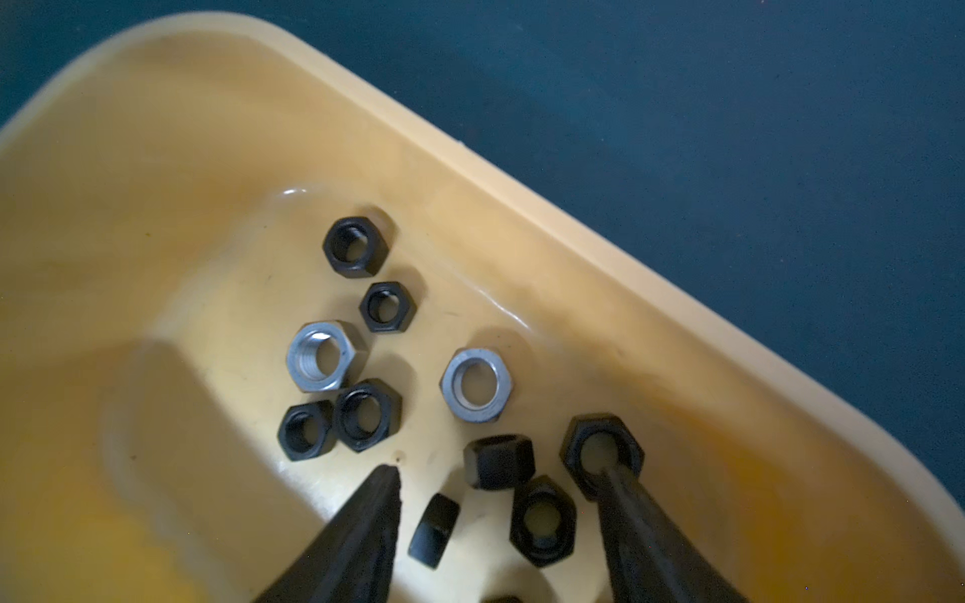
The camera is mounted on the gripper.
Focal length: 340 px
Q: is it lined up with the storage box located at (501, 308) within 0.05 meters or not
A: yes
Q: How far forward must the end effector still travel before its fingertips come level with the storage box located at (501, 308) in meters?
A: 0.055 meters
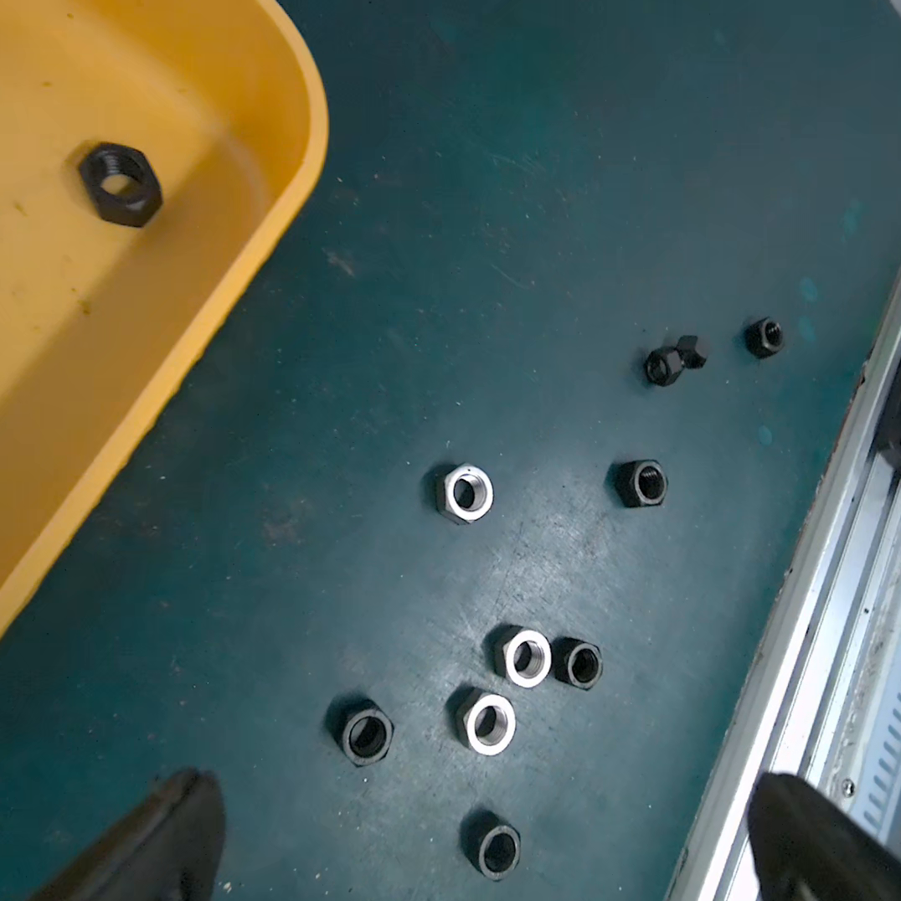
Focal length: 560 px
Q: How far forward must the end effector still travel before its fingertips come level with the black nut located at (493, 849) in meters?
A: 0.093 meters
